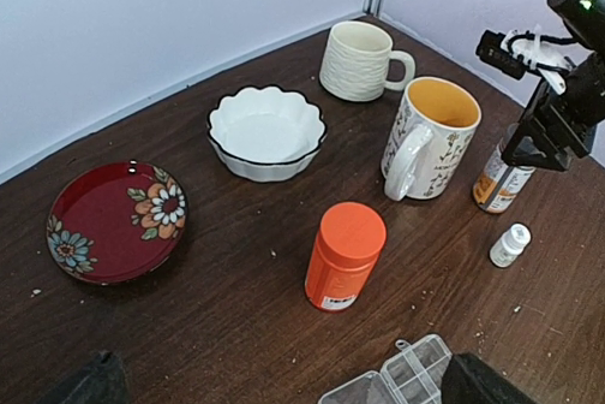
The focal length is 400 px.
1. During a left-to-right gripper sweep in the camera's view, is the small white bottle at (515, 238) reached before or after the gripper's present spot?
after
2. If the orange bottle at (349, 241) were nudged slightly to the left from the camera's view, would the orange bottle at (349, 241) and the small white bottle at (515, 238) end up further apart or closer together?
further apart
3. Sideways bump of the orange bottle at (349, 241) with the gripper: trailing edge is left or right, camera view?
left
